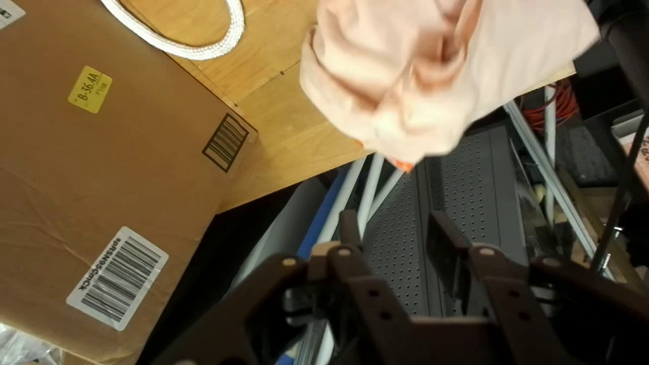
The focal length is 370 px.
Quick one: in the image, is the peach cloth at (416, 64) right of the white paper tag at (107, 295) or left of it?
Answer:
right
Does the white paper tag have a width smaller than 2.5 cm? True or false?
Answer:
False.
